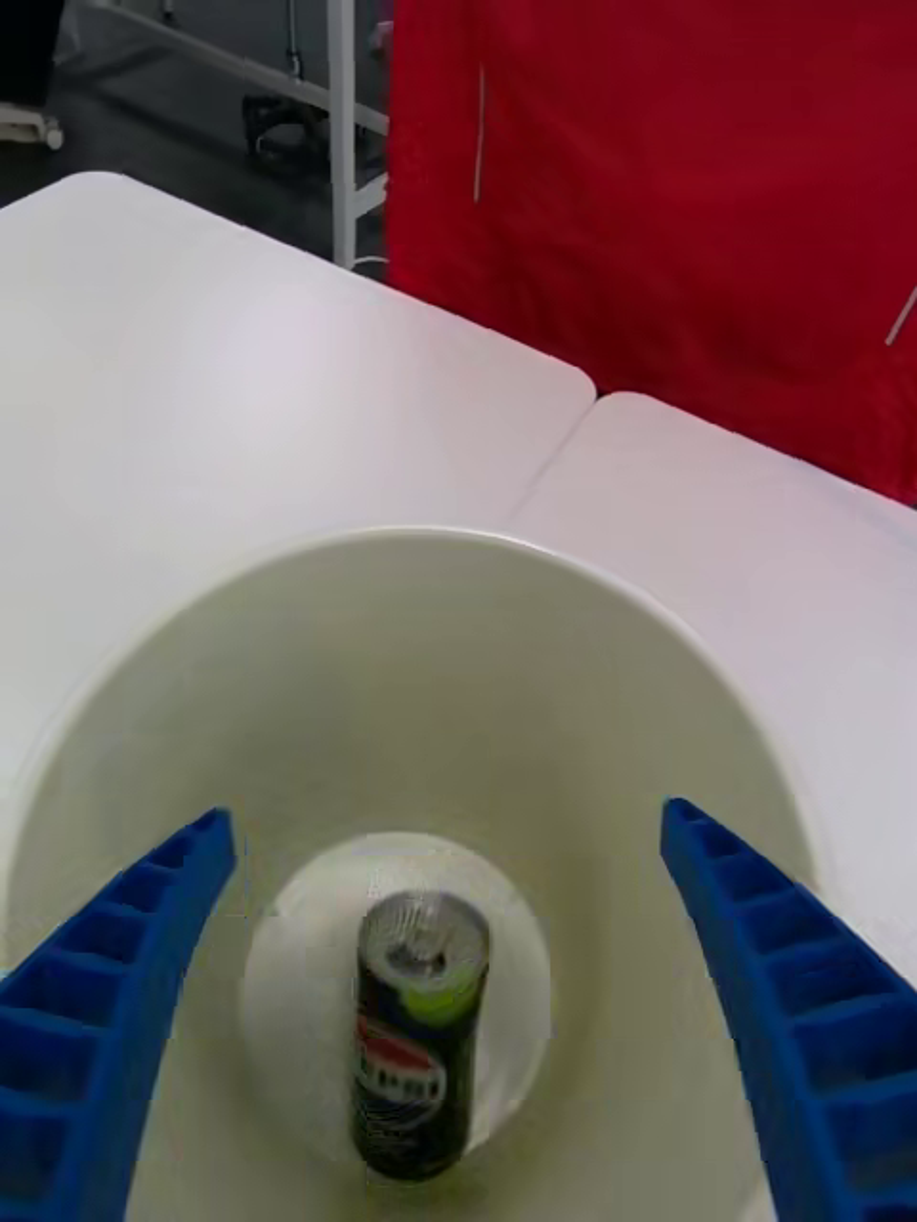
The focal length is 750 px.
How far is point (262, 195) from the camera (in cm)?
230.8
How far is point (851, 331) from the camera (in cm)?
59.0
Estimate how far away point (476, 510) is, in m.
0.559
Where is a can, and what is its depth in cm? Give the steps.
Pixel: (417, 1032)
Edge pixels: (356, 1031), (474, 1040)
Span in pixels = √((474 - 356)² + (1040 - 1031)²) = 118 px
Physical span ≈ 4.7 cm
Depth = focal length · physical span / span in pixels = 750 · 4.7 / 118 = 29.9 cm
